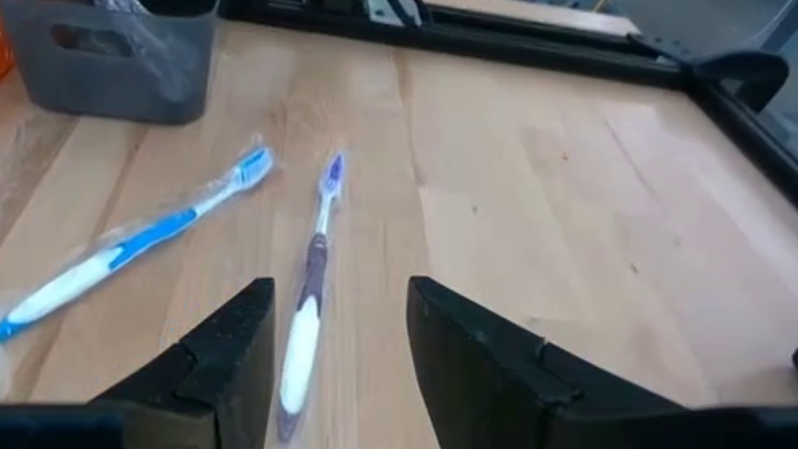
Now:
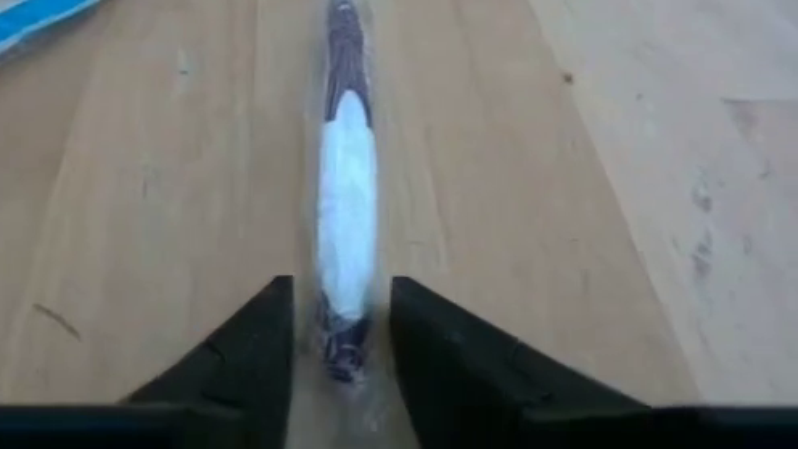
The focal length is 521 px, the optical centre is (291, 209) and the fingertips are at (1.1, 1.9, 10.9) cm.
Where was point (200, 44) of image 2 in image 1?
[239, 255]
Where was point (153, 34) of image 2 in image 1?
[216, 250]
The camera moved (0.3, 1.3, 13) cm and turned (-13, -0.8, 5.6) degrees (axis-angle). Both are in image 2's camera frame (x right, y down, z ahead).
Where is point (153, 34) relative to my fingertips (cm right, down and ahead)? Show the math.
In image 1: (216, 250)
Lens distortion: small
Without the rotation = (216, 250) rotated by (13, 0.8, -5.6) degrees = (222, 138)
Disparity in y = 138 - 34 = 104 px
Pixels from centre = 138 - 209 = -71 px
Depth = (focal length · move down - pixels from centre · move ahead) / disparity = (521 · 1.3 - (-71) · 13) / 104 = (677.3 - (-923)) / 104 = 1600.3 / 104 = 15.4 cm
Right of the camera = (x - centre x) · depth / focal length = (153 - 291) · 15.4 / 521 = -4.1 cm
Down from the camera = (y - centre y) · depth / focal length = (34 - 209) · 15.4 / 521 = -5.2 cm
From the fingertips = (right, down, depth) - fingertips = (-4.1, -5.2, 15.4) - (1.1, 1.9, 10.9) = (-5.2, -7.1, 4.5) cm
Between the fingers? no
